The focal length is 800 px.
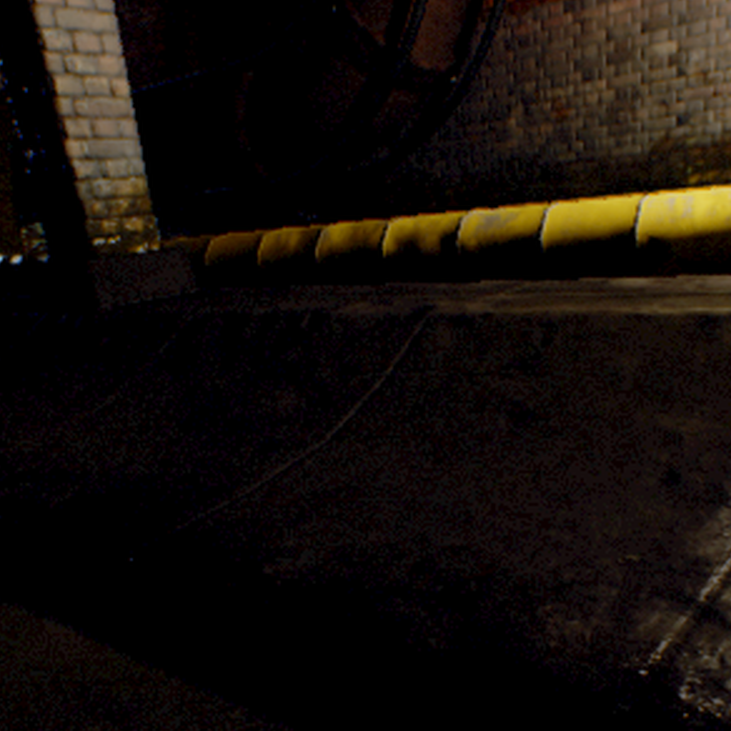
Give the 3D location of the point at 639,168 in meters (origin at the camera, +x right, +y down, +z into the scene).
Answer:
(2.47, -1.65, 7.47)

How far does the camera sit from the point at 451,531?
5.65ft

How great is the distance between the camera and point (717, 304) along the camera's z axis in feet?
7.44

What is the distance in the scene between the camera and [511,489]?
184 centimetres

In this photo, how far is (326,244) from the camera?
506cm

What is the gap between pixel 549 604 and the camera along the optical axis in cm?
137

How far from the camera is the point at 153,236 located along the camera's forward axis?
4648 mm

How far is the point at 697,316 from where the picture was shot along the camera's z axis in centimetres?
213

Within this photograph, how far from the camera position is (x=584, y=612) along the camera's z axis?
132cm

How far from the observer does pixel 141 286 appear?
4.46 meters
